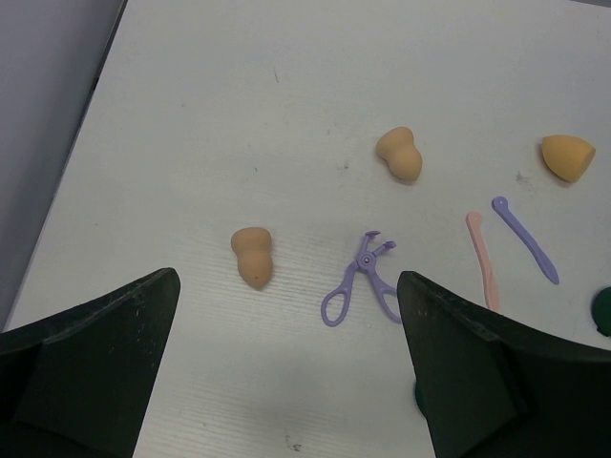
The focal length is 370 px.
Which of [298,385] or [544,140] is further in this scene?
[544,140]

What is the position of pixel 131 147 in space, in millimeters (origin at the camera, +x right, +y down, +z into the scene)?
(-181, -95, 395)

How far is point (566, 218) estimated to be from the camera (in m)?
0.391

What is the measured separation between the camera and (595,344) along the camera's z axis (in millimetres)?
360

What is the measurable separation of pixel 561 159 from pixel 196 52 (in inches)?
16.30

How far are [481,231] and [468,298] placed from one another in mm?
72

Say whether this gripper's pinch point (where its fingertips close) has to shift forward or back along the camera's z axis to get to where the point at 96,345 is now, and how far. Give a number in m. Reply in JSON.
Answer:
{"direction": "back", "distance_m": 0.059}

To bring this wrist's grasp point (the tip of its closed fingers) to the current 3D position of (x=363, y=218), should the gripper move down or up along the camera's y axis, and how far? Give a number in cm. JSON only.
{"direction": "up", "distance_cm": 3.5}

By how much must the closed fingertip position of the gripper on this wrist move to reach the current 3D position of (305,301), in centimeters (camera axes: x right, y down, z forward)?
(1.0, 4.6, 21.1)

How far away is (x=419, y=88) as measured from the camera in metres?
0.424

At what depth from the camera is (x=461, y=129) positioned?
41.3 centimetres

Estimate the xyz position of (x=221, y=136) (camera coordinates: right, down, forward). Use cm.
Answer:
(-8.6, -10.7, 40.1)

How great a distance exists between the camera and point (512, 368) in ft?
0.228

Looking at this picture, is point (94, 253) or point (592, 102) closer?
point (94, 253)

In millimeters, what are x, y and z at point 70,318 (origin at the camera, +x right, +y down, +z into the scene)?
(-57, 20, 92)

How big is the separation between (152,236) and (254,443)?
0.712 ft

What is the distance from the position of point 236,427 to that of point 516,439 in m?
0.308

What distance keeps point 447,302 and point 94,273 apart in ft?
1.159

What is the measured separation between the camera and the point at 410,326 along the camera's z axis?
0.435ft

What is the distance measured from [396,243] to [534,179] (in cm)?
17.2

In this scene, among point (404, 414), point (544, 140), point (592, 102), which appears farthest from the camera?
point (592, 102)

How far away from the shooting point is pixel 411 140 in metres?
0.373

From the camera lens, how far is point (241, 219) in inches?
14.90

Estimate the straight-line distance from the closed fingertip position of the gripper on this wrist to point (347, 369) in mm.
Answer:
229

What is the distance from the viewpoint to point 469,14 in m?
0.453

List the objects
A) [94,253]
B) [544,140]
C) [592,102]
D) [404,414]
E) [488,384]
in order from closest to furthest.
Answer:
1. [488,384]
2. [404,414]
3. [94,253]
4. [544,140]
5. [592,102]

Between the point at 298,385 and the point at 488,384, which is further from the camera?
the point at 298,385
